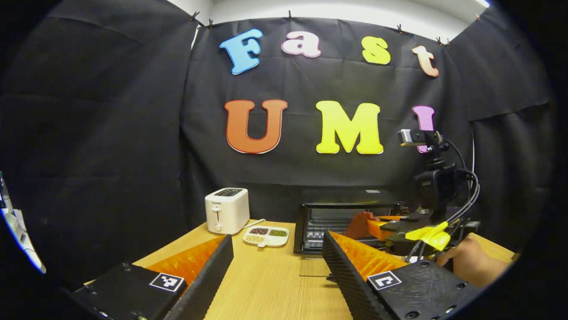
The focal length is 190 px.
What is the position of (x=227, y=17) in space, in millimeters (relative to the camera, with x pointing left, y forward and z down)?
(382, 907, -1108)

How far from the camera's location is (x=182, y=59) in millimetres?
723

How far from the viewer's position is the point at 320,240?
0.503m

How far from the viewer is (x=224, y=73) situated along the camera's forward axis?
33.73 inches

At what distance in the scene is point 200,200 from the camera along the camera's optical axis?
0.877 metres

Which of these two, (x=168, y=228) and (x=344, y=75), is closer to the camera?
(x=168, y=228)

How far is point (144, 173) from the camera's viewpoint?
0.608 metres

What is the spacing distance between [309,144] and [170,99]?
2.216 feet

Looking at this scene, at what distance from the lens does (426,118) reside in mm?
755

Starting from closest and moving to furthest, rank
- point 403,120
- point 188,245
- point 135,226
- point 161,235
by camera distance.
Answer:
point 188,245 → point 135,226 → point 161,235 → point 403,120

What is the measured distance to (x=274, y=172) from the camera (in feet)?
2.718

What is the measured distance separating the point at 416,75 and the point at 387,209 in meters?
0.884

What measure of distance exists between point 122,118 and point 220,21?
1001mm

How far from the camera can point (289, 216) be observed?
825 mm

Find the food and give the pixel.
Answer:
[357,225]

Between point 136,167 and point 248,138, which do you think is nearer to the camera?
point 136,167

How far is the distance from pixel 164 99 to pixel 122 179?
0.429 metres

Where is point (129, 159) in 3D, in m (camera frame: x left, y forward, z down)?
(0.581, 0.541, 0.004)
